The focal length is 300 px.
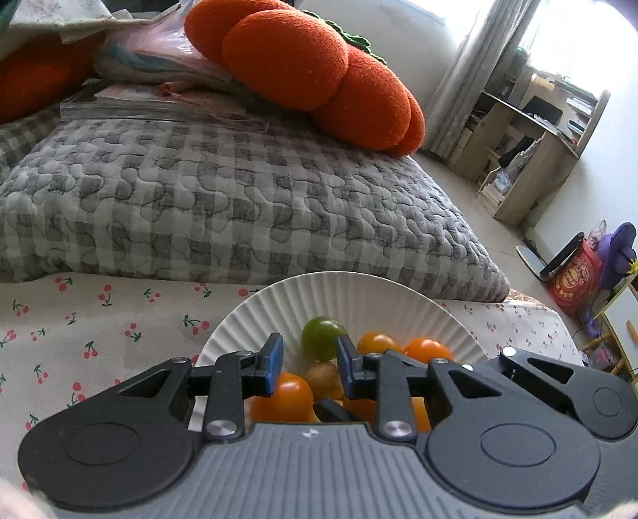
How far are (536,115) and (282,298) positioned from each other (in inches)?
77.76

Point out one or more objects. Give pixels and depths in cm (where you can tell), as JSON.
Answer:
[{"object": "red bag", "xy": [574, 280]}, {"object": "white fluted plate", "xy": [359, 296], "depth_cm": 21.0}, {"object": "grey checked quilt", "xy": [239, 200], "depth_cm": 21.1}, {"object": "olive-yellow tomato", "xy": [325, 379], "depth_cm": 15.8}, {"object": "green tomato", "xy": [321, 337], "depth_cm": 17.5}, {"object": "cherry-print sheet", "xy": [100, 319], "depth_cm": 16.6}]

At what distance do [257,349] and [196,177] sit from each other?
0.135 meters

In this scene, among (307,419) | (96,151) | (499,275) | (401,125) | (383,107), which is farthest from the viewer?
(499,275)

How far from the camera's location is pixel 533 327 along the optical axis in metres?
0.331

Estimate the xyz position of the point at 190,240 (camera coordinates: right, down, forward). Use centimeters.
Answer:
(-8.5, -2.3, 20.0)

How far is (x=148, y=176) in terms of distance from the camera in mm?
189

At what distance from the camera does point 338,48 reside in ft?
0.768

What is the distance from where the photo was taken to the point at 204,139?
240 millimetres

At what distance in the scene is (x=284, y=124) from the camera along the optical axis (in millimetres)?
308

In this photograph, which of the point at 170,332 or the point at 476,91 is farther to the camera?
the point at 476,91

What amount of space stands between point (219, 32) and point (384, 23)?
6.647ft

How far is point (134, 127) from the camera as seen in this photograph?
22.1 centimetres

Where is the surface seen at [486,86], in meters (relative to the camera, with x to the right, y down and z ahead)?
(1.379, -1.453, 1.669)

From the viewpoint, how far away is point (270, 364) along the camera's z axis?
0.352 ft

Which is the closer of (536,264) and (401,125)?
(401,125)

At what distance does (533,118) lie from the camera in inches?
48.40

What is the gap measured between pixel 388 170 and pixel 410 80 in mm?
2072
